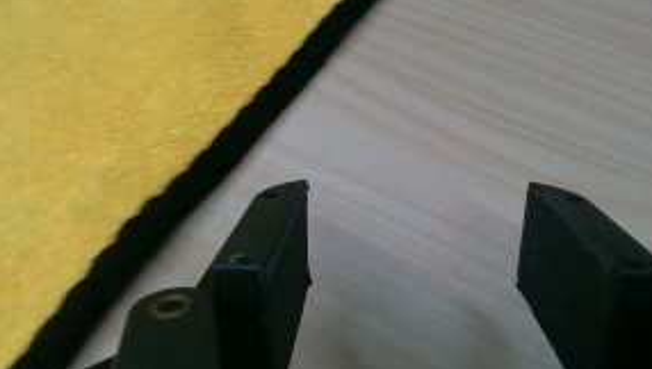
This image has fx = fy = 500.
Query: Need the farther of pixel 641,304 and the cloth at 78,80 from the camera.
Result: The cloth at 78,80
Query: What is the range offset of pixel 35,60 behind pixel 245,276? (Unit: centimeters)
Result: 10.4cm
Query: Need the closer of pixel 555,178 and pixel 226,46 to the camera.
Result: Pixel 555,178
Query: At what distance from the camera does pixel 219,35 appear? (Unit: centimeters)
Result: 17.6cm
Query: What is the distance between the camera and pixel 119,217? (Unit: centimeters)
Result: 13.7cm
